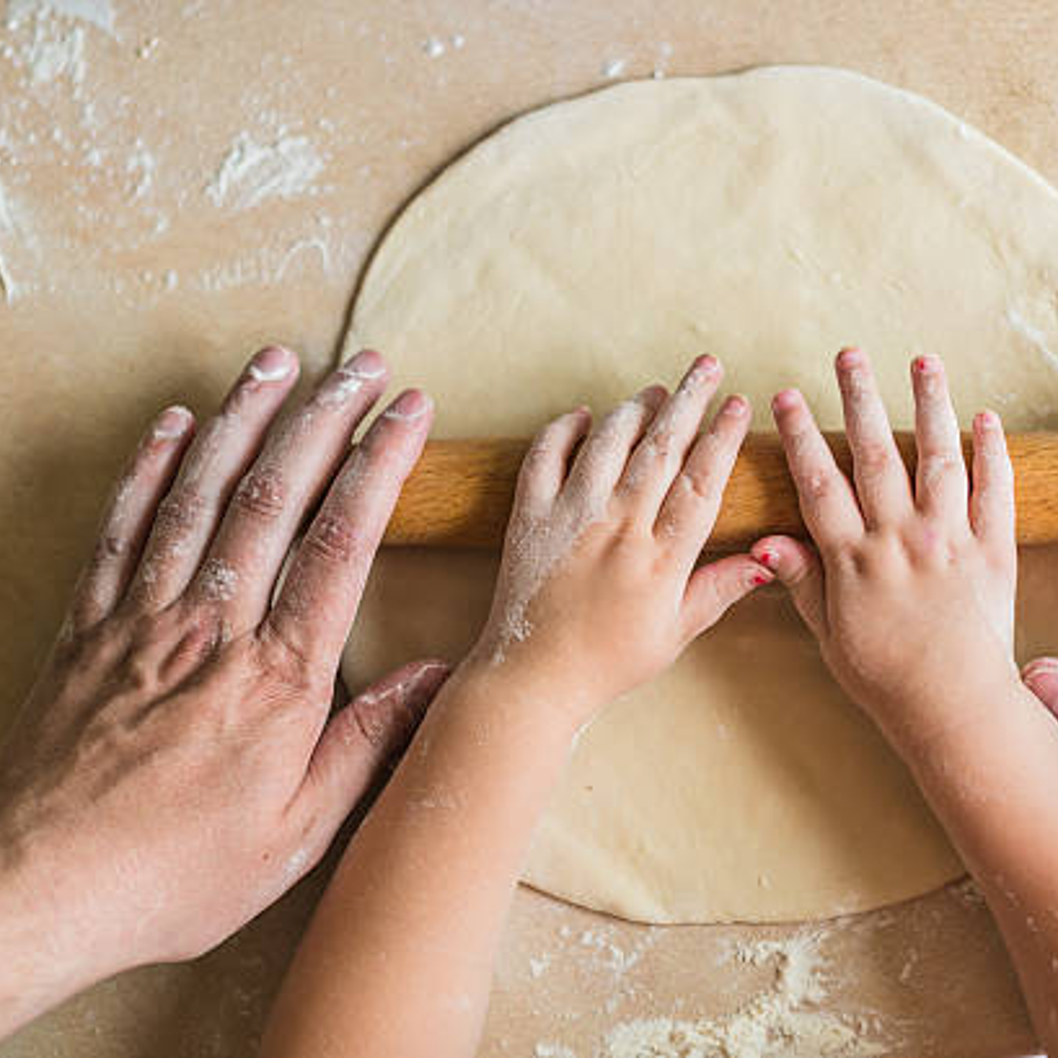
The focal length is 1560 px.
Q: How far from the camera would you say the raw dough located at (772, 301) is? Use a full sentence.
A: Seen from the camera, the raw dough located at (772, 301) lies at a depth of 49.9 cm.
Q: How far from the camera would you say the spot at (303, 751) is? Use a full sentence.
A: Seen from the camera, the spot at (303, 751) lies at a depth of 45.4 cm.
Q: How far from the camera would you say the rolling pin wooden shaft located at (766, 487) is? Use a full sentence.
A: Seen from the camera, the rolling pin wooden shaft located at (766, 487) lies at a depth of 46.7 cm.
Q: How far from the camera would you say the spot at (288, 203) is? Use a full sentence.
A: Seen from the camera, the spot at (288, 203) lies at a depth of 53.4 cm.
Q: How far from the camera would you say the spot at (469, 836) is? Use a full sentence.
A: Seen from the camera, the spot at (469, 836) lies at a depth of 44.0 cm.
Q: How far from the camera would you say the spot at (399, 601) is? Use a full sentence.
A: Seen from the camera, the spot at (399, 601) lies at a depth of 49.1 cm.
